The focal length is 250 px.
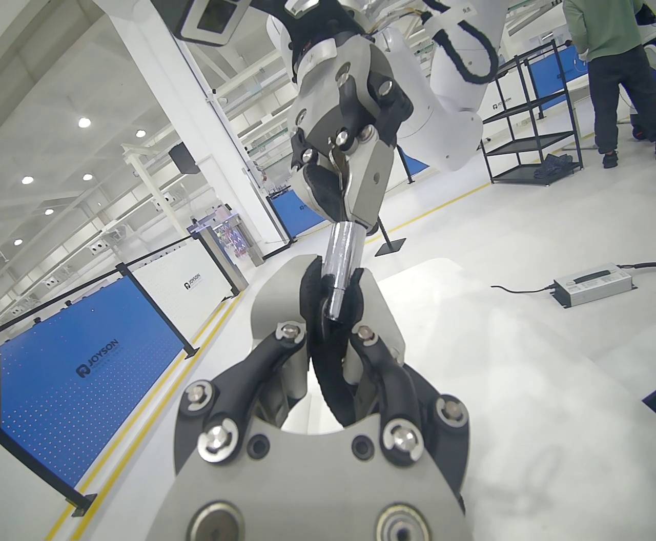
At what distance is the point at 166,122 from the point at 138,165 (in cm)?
102.0

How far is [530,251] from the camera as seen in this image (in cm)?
146.4

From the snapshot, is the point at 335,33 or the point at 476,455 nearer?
the point at 335,33

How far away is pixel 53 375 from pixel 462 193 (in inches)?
164.68

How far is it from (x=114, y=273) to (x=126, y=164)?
396.3 cm

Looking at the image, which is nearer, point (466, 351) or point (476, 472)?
point (476, 472)

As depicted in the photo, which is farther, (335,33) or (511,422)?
(511,422)

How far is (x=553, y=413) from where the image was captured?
0.241 meters

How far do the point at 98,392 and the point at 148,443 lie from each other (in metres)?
0.559

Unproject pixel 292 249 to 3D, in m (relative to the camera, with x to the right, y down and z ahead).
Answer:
(-0.442, -0.528, 5.054)

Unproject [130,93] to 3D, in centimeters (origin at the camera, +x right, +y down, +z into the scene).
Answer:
(-323.7, -321.3, 405.2)

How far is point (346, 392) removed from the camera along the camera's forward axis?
105 mm

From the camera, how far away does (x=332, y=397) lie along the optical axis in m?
0.109

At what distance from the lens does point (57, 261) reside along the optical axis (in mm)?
4811

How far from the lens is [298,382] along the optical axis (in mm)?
91

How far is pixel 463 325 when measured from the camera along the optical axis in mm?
411

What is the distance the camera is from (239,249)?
506.5 centimetres

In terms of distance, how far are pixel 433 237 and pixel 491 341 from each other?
218.7 centimetres

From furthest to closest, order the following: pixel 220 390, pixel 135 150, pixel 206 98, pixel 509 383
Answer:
1. pixel 135 150
2. pixel 206 98
3. pixel 509 383
4. pixel 220 390

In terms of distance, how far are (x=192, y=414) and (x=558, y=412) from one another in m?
0.360

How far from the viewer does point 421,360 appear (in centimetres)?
39.4

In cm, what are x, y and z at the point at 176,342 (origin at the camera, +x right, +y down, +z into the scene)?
(-148.9, 73.1, 261.8)

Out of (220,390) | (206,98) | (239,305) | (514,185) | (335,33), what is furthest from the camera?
(206,98)
